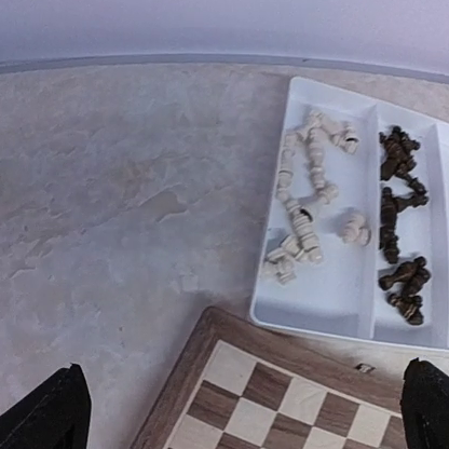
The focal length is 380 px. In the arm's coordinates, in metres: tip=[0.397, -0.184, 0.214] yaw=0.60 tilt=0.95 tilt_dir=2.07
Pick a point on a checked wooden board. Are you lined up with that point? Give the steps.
Checked wooden board: at (248, 395)
Where the gripper would land if lowered straight down: (206, 389)
Error right in the picture: about 0.031 m
Error up in the picture: about -0.004 m
Picture right, in the arm's axes = (cos(yaw), sin(yaw)) = (cos(0.60), sin(0.60)) = (0.825, 0.565)
Picture up, in the arm's axes = (-sin(yaw), cos(yaw)) = (-0.565, 0.825)
Move = error right * picture right + error up * picture up = 0.031 * (0.825, 0.565) + (-0.004) * (-0.565, 0.825) = (0.028, 0.014) m
Target = tip + move = (0.397, -0.184) + (0.028, 0.014) = (0.425, -0.170) m
Length of the move = sqrt(0.028^2 + 0.014^2) = 0.031 m
Lined up (within 0.02 m)? 0.031 >= 0.02, so no
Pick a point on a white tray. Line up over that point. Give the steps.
White tray: at (335, 299)
Where the gripper would land if lowered straight down: (206, 389)
Error right in the picture: about 0.115 m
Error up in the picture: about 0.076 m
Picture right, in the arm's axes = (cos(yaw), sin(yaw)) = (cos(0.60), sin(0.60)) = (0.825, 0.565)
Picture up, in the arm's axes = (-sin(yaw), cos(yaw)) = (-0.565, 0.825)
Move = error right * picture right + error up * picture up = 0.115 * (0.825, 0.565) + 0.076 * (-0.565, 0.825) = (0.052, 0.128) m
Target = tip + move = (0.397, -0.184) + (0.052, 0.128) = (0.449, -0.056) m
Length of the move = sqrt(0.052^2 + 0.128^2) = 0.138 m
Lined up already (within 0.02 m)? 0.138 >= 0.02, so no
